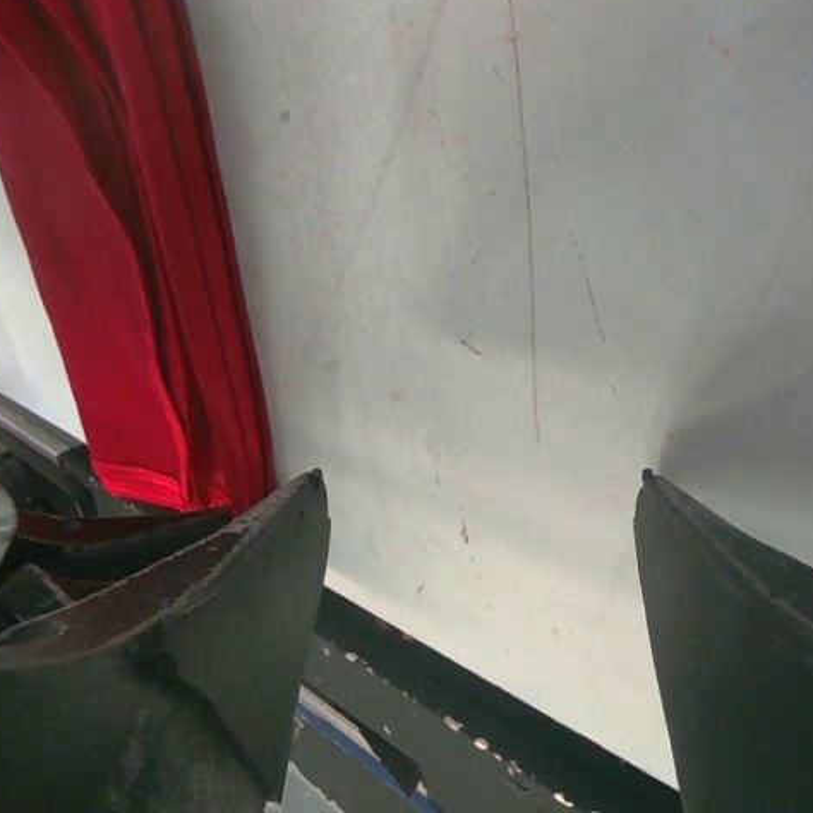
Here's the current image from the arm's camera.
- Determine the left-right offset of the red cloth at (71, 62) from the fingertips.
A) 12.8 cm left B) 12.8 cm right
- A) 12.8 cm left
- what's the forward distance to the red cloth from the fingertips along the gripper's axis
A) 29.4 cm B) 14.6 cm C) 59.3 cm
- B) 14.6 cm
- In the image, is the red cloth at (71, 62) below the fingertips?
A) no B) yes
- A) no
